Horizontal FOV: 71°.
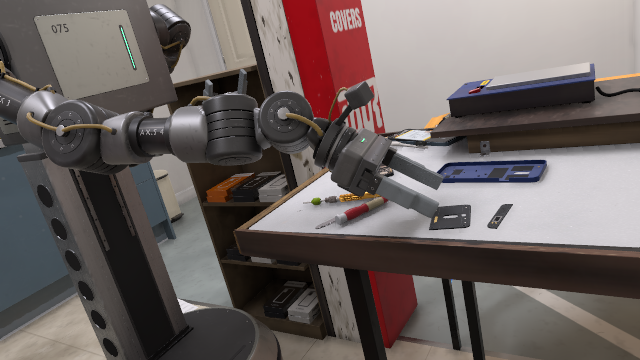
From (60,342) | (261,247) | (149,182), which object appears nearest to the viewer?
(261,247)

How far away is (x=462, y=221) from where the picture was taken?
22.22 inches

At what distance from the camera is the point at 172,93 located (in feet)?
3.728

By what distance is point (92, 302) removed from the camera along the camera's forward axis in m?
1.195

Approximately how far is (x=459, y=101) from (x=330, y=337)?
3.485 ft

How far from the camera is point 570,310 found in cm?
146.9

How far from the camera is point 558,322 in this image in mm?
1429

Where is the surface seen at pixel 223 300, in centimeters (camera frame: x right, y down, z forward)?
(-44.0, 55.0, 204.7)

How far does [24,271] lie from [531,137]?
237.0 cm

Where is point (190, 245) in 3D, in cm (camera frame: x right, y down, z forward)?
(-80.6, 40.7, 279.2)

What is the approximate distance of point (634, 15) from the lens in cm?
213.1

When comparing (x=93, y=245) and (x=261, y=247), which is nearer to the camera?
(x=261, y=247)

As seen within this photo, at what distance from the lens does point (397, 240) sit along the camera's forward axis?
54.8 centimetres

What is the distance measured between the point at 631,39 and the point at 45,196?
268.4 cm

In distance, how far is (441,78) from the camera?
2863mm

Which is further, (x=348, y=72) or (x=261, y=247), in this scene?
(x=348, y=72)

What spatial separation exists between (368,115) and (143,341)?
36.64 inches

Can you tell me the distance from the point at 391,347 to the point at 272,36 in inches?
41.68

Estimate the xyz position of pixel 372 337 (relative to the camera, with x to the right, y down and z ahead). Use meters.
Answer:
(0.076, 0.228, 0.651)

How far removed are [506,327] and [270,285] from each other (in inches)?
37.81

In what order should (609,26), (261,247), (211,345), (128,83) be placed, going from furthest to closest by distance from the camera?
(609,26) → (211,345) → (128,83) → (261,247)

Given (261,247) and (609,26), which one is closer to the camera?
(261,247)

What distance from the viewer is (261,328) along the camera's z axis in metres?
1.347
